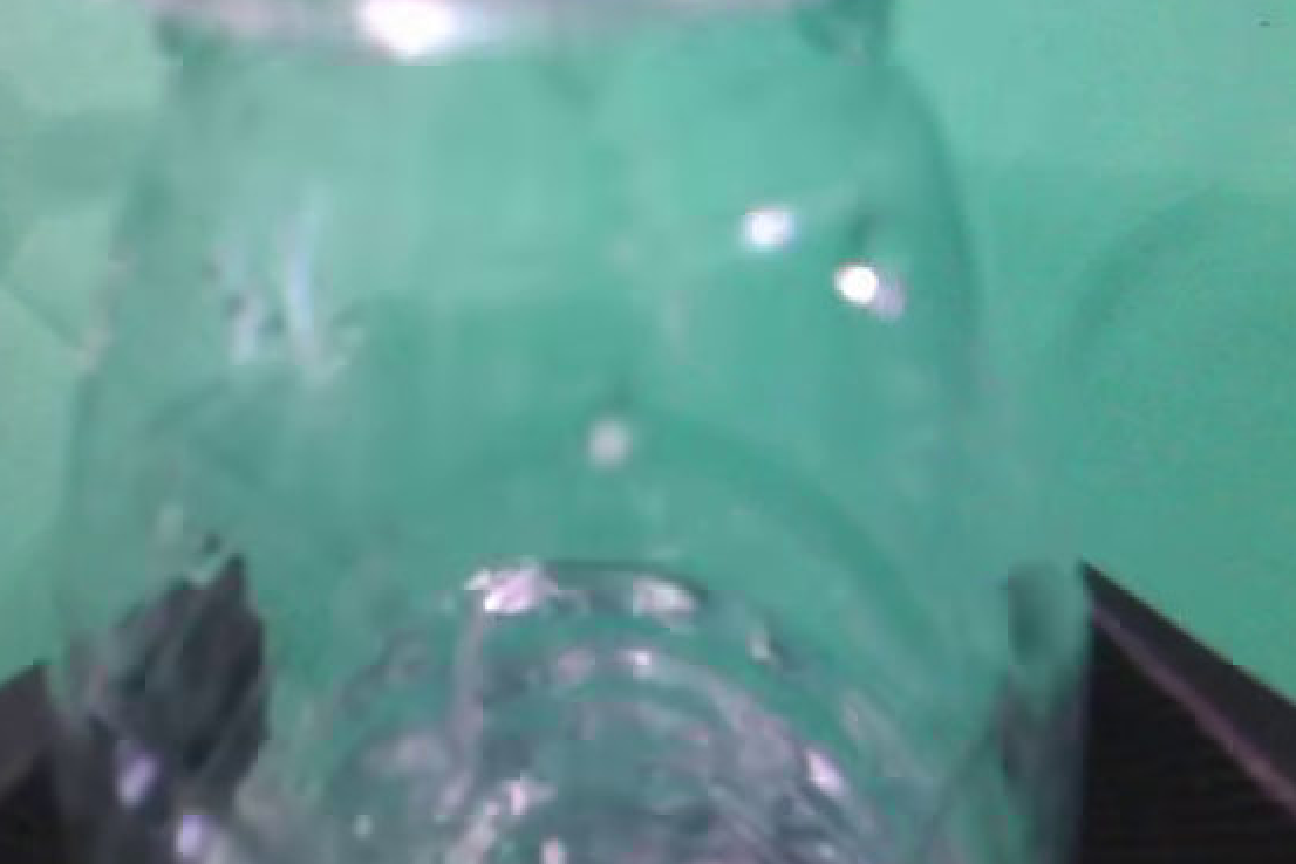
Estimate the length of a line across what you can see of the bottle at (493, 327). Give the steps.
Real size ≈ 20.1 cm
Opposite edges: (97, 327), (983, 327)
Size in pixels = 983 - 97 = 886 px
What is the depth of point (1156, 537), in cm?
21.2
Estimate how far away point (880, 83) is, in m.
0.338
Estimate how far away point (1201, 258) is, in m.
0.269
